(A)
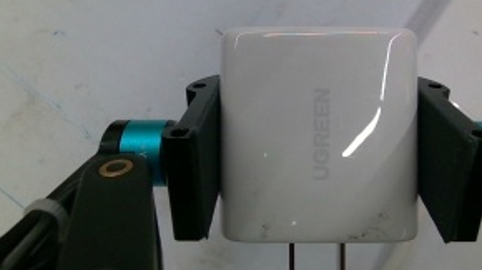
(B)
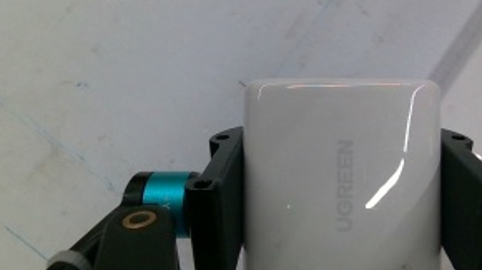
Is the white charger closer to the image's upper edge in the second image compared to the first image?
No

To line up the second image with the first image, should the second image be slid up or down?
Up

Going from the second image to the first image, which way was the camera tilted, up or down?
Down

